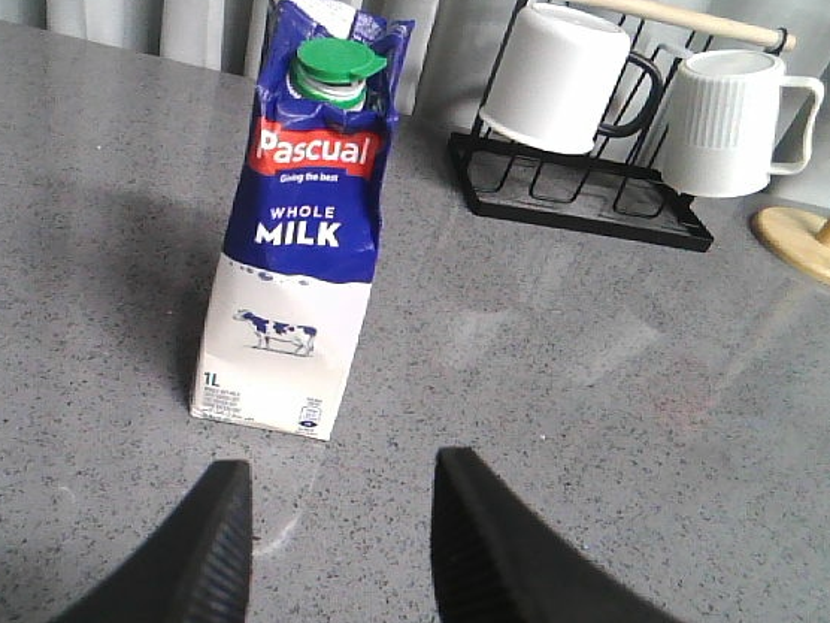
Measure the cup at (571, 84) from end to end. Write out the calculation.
Physical size ≈ 12.7 cm
Edges: (502, 57), (652, 116)
Size in pixels = √((652 - 502)² + (116 - 57)²) = 161 px
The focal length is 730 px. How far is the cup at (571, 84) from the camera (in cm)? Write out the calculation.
Distance = focal length × physical size / size in pixels = 730 × 12.7 / 161 = 57.6 cm
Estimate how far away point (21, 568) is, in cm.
29.5
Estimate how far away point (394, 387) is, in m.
0.433
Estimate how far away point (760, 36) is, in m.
0.609
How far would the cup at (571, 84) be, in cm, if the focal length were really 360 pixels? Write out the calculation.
Distance = focal length × physical size / size in pixels = 360 × 12.7 / 161 = 28.4 cm
